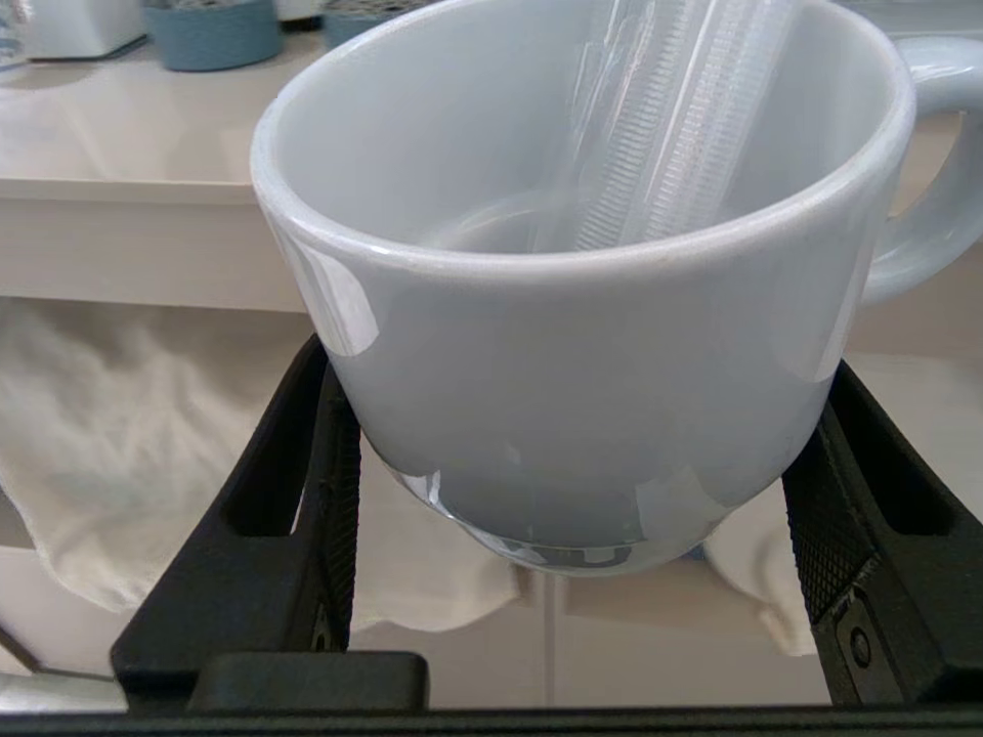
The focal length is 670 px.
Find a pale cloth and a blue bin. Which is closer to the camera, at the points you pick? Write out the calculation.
Pale cloth: at (122, 390), depth ≈ 77.0 cm
Blue bin: at (208, 39), depth ≈ 58.7 cm
Compare the depths: 58.7 < 77.0
Closer: blue bin
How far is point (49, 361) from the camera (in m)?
0.798
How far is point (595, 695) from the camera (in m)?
0.828
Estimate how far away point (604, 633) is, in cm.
73.1
